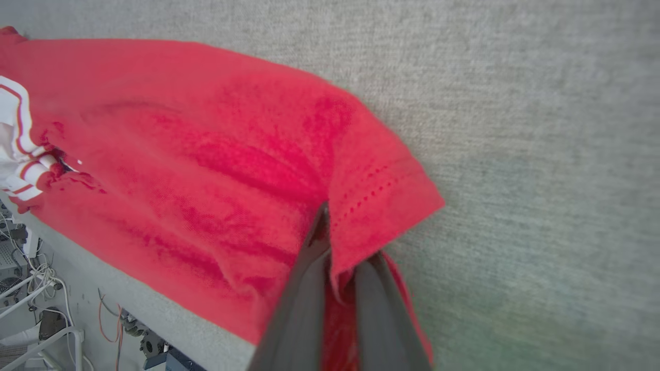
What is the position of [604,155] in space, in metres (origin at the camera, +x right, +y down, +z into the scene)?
(0.071, -0.007, 0.062)

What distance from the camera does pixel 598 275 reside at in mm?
66

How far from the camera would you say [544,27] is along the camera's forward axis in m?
0.064

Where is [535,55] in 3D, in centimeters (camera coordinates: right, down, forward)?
(5.5, -3.4, 6.6)

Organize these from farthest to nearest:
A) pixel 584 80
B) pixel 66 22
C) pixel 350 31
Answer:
pixel 66 22 > pixel 350 31 > pixel 584 80

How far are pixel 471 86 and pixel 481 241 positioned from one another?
0.155 ft

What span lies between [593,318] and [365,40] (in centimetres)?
10.8

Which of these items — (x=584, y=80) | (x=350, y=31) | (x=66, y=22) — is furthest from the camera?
(x=66, y=22)

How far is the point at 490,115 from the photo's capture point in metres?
0.072

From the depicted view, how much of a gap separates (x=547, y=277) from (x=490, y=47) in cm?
6.9

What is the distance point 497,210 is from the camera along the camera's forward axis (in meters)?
0.075

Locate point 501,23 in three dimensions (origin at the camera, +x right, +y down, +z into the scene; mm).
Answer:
(47, -44, 68)

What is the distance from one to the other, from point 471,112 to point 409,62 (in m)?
0.024

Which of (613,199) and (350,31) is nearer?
(613,199)

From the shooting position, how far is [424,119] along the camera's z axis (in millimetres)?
80

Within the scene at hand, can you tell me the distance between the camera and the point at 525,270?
0.245 feet

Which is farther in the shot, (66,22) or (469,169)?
(66,22)

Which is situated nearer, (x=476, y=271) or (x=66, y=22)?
(x=476, y=271)

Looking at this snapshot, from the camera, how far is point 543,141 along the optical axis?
0.067m

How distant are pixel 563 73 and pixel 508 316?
0.073 meters

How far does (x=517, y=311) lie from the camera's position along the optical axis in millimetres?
78

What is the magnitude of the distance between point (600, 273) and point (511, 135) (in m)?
0.045

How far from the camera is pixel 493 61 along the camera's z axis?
0.228 feet
